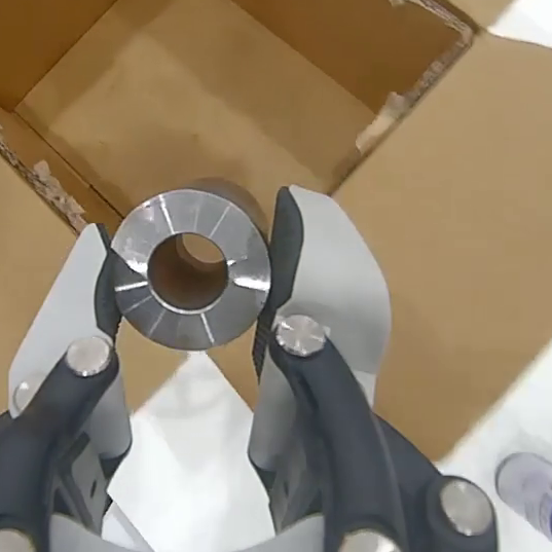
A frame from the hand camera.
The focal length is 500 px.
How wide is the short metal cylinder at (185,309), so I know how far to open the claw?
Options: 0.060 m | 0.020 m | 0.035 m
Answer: 0.035 m
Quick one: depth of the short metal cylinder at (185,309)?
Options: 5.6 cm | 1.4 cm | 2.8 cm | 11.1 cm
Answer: 11.1 cm
